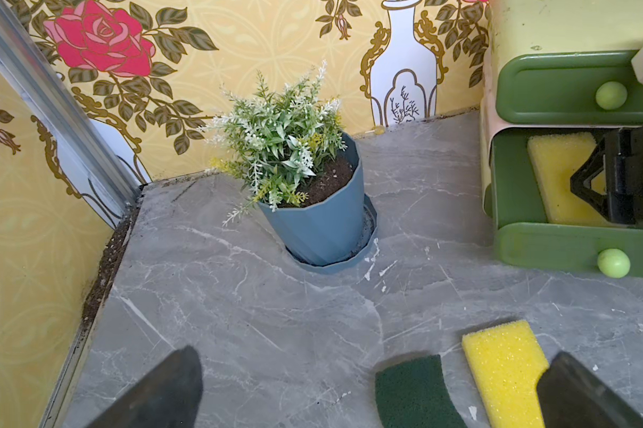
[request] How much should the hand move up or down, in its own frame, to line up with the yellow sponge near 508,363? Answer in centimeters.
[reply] down 22.2 centimeters
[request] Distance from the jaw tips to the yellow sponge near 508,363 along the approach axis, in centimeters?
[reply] 16.4 centimeters
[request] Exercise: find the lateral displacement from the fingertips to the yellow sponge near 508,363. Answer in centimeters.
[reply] right 13.8 centimeters
